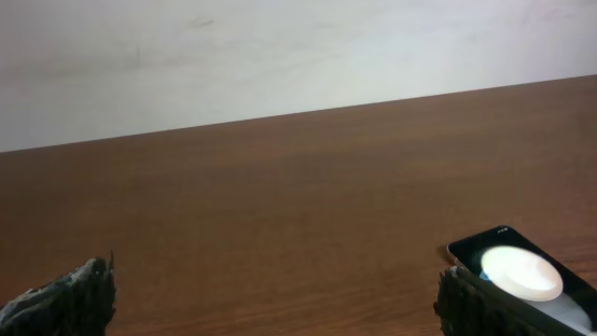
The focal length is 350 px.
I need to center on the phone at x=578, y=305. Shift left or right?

Right

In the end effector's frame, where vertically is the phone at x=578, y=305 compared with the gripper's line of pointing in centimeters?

13.8 cm down

